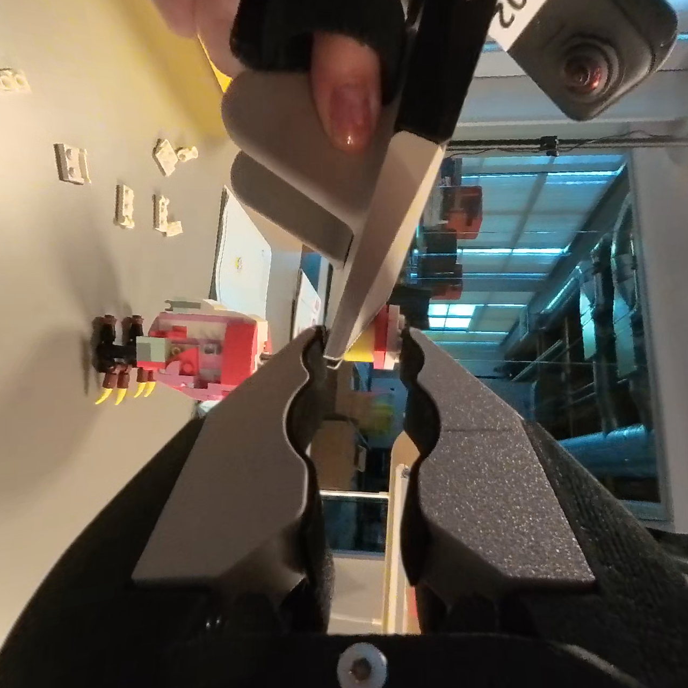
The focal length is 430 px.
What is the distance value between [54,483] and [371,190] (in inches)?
8.13

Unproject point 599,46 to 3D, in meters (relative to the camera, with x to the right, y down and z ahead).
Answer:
(0.097, -0.112, 0.167)

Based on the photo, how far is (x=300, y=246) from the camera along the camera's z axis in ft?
2.09

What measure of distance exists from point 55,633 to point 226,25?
153 millimetres

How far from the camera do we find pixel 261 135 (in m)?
0.12

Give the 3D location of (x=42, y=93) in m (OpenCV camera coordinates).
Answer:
(-0.135, -0.111, 0.211)

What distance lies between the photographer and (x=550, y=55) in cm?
18.0

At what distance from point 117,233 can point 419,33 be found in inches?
8.12

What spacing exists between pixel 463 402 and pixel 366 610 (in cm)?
437.3

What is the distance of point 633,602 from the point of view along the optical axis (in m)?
0.06

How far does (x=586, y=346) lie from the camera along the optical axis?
4558 millimetres

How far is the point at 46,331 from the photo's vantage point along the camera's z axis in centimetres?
21.2

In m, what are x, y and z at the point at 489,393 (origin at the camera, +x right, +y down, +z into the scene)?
(0.035, 0.012, 0.100)

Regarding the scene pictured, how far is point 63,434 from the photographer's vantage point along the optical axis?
0.723 feet

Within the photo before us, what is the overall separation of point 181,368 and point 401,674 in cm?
21.1

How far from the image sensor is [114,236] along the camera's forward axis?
258 millimetres

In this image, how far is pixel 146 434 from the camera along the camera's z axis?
0.28m
